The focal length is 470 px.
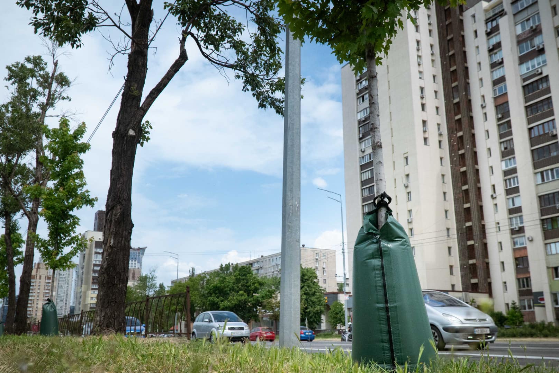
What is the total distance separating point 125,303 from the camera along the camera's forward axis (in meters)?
9.39

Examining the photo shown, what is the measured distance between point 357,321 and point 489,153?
49.4 metres

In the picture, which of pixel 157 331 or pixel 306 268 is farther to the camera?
pixel 306 268

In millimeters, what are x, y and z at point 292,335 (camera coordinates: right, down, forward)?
(162, 1840, 5847)

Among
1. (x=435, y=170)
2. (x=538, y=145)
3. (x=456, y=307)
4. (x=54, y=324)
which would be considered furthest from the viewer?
(x=435, y=170)

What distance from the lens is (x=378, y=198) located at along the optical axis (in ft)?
13.3

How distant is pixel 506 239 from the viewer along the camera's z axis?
4498 cm

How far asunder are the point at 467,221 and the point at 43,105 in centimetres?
4151

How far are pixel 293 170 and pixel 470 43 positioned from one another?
5217 cm

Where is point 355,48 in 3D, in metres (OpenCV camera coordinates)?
(0.74, -1.35, 4.59)

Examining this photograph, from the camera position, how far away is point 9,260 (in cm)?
2496

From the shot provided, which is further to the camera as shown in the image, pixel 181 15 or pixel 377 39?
pixel 181 15

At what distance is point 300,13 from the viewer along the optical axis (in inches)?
191

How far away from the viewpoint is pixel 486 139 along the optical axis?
48.8 meters

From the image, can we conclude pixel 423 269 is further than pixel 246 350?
Yes

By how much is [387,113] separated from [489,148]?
12.1 metres

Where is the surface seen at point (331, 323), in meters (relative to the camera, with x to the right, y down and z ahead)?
(7.19, 18.87, 64.99)

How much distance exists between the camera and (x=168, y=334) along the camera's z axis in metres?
12.3

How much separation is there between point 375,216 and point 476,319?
313 inches

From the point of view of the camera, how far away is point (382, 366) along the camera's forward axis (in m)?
3.60

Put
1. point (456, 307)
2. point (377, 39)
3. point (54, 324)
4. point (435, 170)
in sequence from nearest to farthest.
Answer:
point (377, 39) → point (456, 307) → point (54, 324) → point (435, 170)

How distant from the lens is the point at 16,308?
22333mm

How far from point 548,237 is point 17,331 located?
133ft
